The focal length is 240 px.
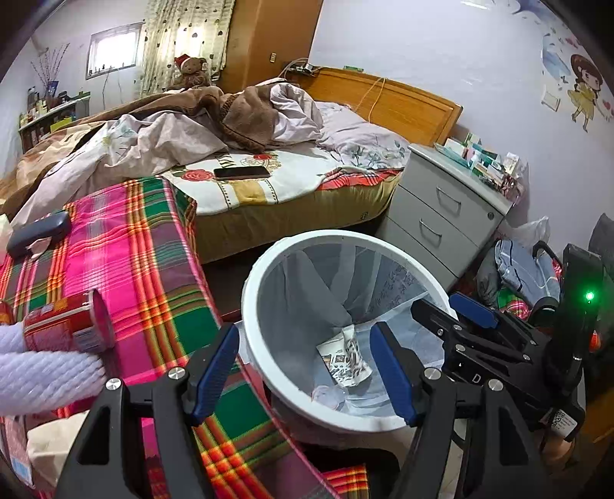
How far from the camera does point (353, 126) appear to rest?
3.023 feet

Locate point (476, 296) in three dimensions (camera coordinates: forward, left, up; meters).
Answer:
(0.438, -0.399, -0.071)

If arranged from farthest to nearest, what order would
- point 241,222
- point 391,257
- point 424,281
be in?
point 241,222 → point 391,257 → point 424,281

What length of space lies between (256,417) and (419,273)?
25.4 centimetres

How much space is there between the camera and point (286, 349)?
11.04 inches

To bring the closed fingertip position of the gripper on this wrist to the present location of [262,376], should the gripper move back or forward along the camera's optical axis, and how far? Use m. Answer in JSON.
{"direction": "forward", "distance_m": 0.037}

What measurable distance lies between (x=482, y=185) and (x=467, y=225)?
14.4 cm

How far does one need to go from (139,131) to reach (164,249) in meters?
0.566

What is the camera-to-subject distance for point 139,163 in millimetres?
478

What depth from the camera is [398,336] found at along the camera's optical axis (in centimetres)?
31.1

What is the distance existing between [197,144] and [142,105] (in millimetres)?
799

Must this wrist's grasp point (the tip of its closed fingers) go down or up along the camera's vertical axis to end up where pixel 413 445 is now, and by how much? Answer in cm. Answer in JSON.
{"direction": "down", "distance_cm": 1.7}

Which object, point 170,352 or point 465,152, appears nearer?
point 170,352

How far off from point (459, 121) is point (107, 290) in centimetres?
136.4

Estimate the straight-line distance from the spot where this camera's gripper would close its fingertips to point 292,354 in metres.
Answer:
0.187

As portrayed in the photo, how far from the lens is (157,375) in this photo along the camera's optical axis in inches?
5.65

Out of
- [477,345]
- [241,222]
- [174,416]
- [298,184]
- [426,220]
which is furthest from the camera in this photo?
[426,220]

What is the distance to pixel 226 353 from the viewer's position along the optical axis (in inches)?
3.76

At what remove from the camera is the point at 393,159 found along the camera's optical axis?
83.8 centimetres

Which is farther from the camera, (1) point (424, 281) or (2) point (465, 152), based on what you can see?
(2) point (465, 152)

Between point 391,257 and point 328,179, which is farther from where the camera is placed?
point 328,179

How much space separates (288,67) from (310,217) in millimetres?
1528

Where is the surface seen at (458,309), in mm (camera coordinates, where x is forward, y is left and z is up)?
(198, -155, -43)

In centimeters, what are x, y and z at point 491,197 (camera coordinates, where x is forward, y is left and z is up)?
(52.1, -56.3, 20.6)

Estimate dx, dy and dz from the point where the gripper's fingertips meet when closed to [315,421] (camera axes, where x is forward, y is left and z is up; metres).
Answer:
(0.016, -0.009, -0.080)

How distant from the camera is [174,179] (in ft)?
1.801

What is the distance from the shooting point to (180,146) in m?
0.586
